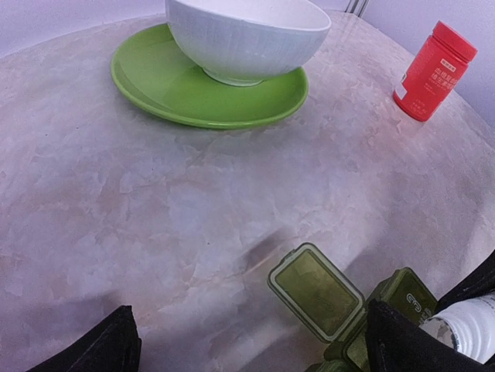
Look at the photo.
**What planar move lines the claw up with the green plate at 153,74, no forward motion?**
7.0 centimeters left, 8.1 centimeters up

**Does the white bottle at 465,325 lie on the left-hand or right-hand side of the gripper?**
right

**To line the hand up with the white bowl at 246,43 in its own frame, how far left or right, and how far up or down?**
0.2 centimeters left, 9.8 centimeters up

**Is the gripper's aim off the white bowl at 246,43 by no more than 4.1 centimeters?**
no

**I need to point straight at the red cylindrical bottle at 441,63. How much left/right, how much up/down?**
18.8 centimeters right, 10.6 centimeters up

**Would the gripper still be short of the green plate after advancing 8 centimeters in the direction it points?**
yes

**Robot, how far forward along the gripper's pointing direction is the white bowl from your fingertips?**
9.7 centimeters

